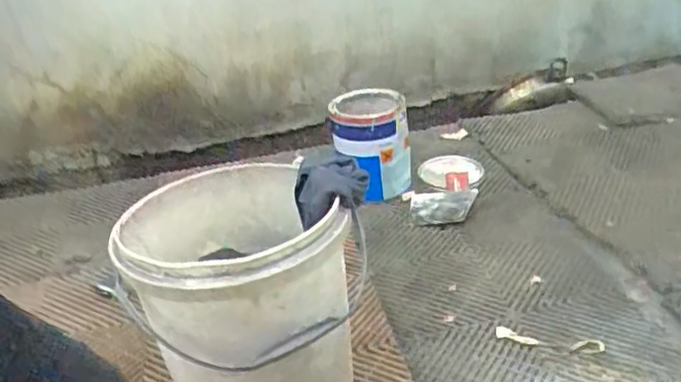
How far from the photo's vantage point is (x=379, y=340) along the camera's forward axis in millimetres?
1019

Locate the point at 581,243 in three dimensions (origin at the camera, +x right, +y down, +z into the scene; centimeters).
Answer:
(45.3, 9.9, 120.1)

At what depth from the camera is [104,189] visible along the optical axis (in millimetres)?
1648

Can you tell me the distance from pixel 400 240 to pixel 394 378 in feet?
1.18

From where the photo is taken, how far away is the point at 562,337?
3.223 ft

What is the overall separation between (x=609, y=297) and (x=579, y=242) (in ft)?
0.56

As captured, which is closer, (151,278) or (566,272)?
(151,278)

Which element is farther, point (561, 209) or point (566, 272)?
point (561, 209)

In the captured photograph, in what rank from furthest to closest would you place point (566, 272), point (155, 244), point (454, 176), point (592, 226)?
point (454, 176) > point (592, 226) > point (566, 272) > point (155, 244)

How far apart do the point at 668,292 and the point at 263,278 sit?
0.72m

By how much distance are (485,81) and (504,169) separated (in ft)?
0.98

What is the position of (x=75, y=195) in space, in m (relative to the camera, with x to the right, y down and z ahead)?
(-0.659, 0.014, 1.669)

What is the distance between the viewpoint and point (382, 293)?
1.12m

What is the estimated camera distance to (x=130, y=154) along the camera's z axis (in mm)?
1731

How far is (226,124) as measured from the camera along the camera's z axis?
5.654 ft

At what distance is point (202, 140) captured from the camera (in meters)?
1.74

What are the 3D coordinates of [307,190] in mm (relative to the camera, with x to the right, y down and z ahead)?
(-43, 0, 852)

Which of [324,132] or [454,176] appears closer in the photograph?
[454,176]

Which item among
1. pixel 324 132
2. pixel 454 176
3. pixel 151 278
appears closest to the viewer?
pixel 151 278

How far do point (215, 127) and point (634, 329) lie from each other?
114.2 centimetres

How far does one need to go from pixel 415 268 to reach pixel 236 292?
53.4 centimetres

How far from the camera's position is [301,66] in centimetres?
157.2

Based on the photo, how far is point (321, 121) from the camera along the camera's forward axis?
5.528 ft
